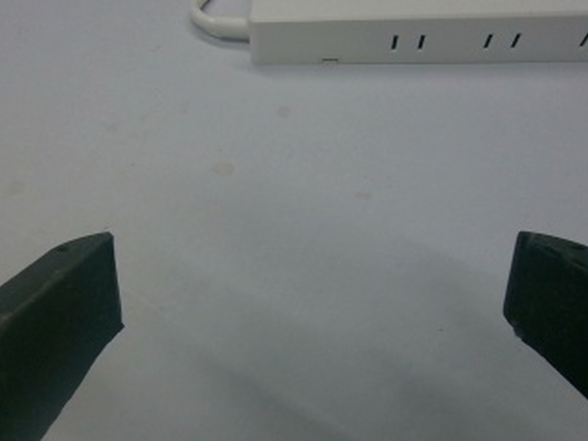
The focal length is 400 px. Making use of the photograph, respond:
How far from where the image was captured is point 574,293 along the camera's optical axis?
3.02 inches

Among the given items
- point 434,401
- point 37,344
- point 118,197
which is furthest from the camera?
point 118,197

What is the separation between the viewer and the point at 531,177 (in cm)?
16.1

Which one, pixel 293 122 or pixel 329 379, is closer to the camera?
pixel 329 379

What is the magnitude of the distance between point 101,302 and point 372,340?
81 millimetres

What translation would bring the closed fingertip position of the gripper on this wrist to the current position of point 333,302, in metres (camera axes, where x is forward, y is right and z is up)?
(0.020, 0.010, -0.021)

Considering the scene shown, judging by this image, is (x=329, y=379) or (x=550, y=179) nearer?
(x=329, y=379)

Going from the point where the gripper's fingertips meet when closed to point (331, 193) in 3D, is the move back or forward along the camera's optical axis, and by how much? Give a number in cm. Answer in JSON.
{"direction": "forward", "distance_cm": 4.5}

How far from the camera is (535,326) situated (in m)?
0.087

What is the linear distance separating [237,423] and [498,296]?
9.1cm

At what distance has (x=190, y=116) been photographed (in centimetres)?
18.4

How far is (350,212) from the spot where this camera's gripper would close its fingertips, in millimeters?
45

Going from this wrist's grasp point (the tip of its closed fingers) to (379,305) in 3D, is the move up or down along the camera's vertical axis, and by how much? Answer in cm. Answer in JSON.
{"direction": "down", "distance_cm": 2.2}

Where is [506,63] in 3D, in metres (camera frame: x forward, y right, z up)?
(0.202, 0.105, 0.078)

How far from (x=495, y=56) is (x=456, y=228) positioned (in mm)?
105

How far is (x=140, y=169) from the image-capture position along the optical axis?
0.166 metres

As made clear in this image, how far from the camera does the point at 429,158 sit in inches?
6.60

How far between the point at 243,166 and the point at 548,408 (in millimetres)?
130

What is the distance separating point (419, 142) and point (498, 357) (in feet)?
0.296

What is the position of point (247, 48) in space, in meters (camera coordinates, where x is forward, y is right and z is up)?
(0.213, -0.025, 0.092)

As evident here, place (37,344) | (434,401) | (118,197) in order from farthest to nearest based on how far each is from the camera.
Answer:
1. (118,197)
2. (434,401)
3. (37,344)

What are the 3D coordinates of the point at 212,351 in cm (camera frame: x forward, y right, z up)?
(12.4, -2.6, -4.1)

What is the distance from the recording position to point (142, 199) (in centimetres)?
15.7

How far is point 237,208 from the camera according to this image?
155 mm

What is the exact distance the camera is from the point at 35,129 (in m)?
0.181

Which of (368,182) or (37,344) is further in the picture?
(368,182)

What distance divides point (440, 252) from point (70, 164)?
15.5 centimetres
